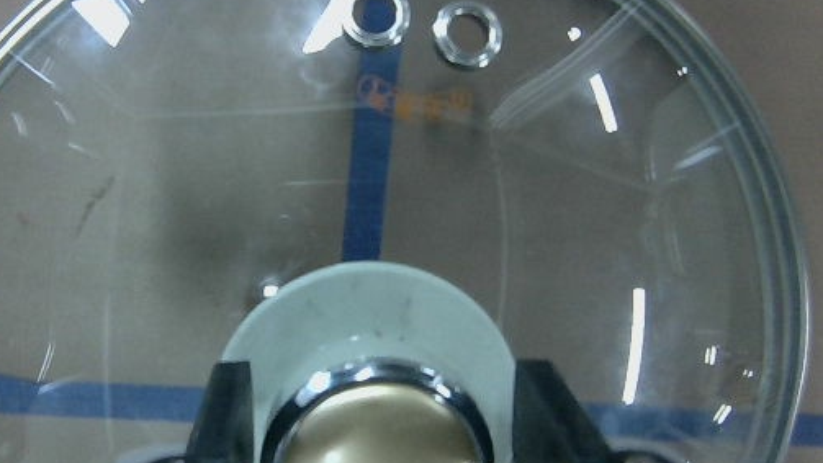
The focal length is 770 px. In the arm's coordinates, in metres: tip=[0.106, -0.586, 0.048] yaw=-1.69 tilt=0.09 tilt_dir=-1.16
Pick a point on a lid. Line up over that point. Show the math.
Lid: at (293, 80)
Where the gripper would land: (385, 406)
Gap right in the image ≈ -0.017 m
Gap up in the image ≈ 0.067 m
Image right, in the arm's axes = (cos(yaw), sin(yaw)) = (cos(-1.69), sin(-1.69)) = (-0.119, -0.993)
Image up, in the arm's axes = (-sin(yaw), cos(yaw)) = (0.993, -0.119)
Move = gap right × image right + gap up × image up = -0.017 × (-0.119, -0.993) + 0.067 × (0.993, -0.119) = (0.069, 0.009) m
Target = tip + move = (0.106, -0.586) + (0.069, 0.009) = (0.175, -0.577) m
Length of the move = √(0.069² + 0.009²) = 0.070 m
Lined up already (within 0.02 m)? 0.070 ≥ 0.02, so no
